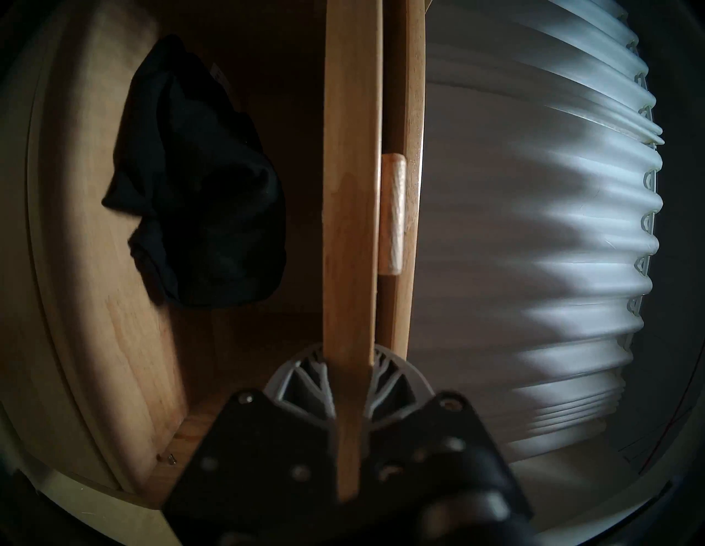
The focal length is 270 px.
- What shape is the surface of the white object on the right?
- Ridged, with rounded parallel ribs
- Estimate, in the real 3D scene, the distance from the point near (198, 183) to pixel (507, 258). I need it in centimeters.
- ~126.2 cm
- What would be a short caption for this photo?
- Gripper holding a drawer's wooden edge
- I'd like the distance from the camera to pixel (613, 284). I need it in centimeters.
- ~124.5 cm
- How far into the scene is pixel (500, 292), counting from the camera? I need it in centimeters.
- ~116.9 cm
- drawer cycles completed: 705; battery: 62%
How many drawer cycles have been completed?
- 705 drawer cycles have been completed.
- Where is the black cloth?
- The black cloth is inside the wooden drawer.
